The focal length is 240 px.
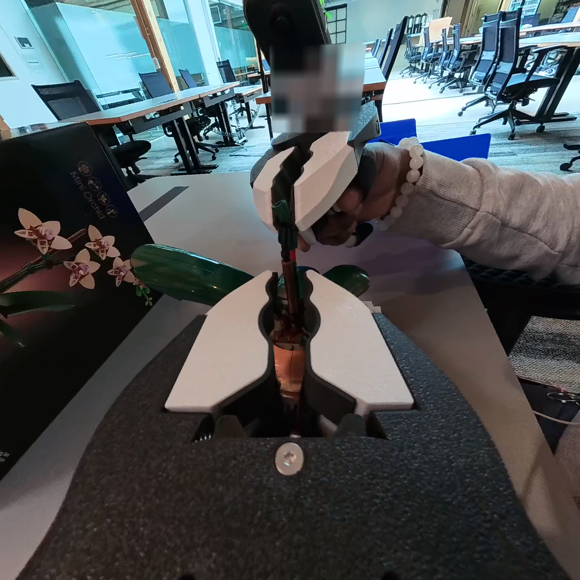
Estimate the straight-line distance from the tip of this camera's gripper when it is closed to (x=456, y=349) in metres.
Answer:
0.18

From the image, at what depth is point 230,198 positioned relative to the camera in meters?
0.55

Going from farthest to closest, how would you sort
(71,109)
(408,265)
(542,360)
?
1. (71,109)
2. (542,360)
3. (408,265)

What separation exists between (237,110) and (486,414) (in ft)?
18.21

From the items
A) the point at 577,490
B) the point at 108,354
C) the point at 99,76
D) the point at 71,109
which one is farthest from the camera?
the point at 99,76

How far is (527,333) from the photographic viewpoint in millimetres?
998

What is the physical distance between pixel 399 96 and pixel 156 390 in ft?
21.32

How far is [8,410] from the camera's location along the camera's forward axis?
0.18 metres

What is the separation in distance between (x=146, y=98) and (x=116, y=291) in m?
5.87

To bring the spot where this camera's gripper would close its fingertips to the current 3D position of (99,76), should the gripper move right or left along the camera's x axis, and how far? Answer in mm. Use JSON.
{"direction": "left", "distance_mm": 3078}

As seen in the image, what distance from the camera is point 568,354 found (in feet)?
3.01

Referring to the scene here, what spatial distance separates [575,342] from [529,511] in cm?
126.4

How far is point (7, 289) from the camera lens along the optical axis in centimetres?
17.7

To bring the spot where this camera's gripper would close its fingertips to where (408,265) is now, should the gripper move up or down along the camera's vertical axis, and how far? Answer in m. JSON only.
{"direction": "up", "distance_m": 0.023}

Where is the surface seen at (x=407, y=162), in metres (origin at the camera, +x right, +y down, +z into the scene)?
(0.100, -0.109, 0.208)

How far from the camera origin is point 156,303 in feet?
1.03

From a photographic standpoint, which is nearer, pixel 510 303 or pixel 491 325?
pixel 491 325

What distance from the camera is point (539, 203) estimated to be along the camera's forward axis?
8.84 inches

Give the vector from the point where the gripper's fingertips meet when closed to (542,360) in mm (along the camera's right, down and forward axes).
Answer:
(946, 273, 767)

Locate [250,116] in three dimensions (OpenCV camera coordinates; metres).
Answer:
(-0.707, -3.094, 4.331)

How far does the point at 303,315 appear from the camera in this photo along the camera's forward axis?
5.68 inches

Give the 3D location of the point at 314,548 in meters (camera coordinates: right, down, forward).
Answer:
(0.004, 0.041, 0.039)

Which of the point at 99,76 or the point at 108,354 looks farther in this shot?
the point at 99,76

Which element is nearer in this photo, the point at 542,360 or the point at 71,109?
the point at 542,360

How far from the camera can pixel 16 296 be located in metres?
0.18

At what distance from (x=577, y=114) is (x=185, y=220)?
4.62m

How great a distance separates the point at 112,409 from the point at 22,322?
0.20 m
